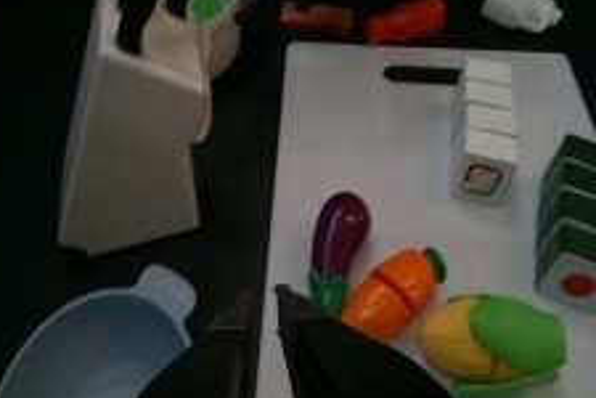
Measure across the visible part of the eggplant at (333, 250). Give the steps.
True size ≈ 2.8 cm
Edge pixels: (312, 243), (353, 257)
Size in the image = √((353 − 312)² + (257 − 243)²) = 43 px
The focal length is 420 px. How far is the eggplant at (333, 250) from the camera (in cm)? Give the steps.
Distance from the camera = focal length × true size / size in the image = 420 × 2.8 / 43 = 27.3 cm
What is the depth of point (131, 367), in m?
0.26
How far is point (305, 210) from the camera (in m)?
0.32
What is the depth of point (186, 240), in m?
0.32
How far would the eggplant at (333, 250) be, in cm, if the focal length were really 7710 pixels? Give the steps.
Distance from the camera = focal length × true size / size in the image = 7710 × 2.8 / 43 = 502.0 cm
